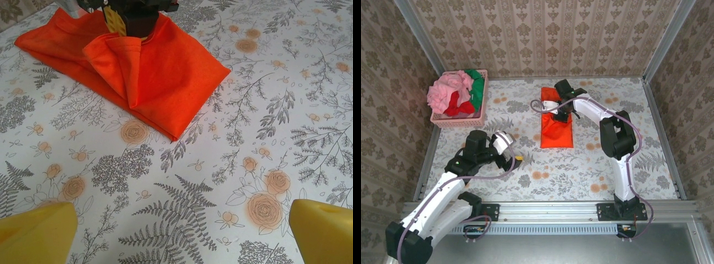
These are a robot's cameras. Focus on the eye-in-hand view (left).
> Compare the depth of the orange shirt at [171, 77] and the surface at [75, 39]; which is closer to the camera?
The orange shirt at [171, 77]
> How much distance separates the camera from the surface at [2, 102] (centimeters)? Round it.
34 cm
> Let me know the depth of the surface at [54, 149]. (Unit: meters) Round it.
0.29 m
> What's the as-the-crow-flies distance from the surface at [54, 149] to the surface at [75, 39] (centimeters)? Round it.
22 cm
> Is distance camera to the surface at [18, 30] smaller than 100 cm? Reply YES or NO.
YES
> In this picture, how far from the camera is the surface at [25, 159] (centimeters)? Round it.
29 cm
